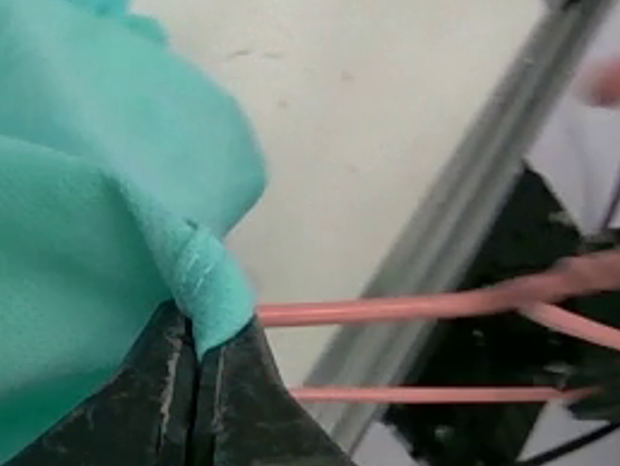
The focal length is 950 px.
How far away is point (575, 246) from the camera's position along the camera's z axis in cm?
61.3

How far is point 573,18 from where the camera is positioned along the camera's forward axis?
710mm

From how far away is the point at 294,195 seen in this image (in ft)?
1.636

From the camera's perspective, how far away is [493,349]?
0.561 metres

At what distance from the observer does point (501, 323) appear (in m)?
0.553

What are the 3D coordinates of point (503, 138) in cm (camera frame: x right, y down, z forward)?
(12.4, -6.2, 61.9)

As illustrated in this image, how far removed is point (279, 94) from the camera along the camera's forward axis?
0.499 metres

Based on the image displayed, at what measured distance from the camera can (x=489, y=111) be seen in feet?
2.001

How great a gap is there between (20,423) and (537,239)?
0.472 m

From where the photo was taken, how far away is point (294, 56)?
0.507m

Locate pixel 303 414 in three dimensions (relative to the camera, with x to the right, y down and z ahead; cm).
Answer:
(-0.1, 1.9, 9.9)

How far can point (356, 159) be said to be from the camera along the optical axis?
20.88 inches

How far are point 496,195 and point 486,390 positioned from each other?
126 millimetres

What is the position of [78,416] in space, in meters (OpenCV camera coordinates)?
(-0.024, 0.019, 0.096)

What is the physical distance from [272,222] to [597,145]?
0.299 metres

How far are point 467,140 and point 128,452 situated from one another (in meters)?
0.525
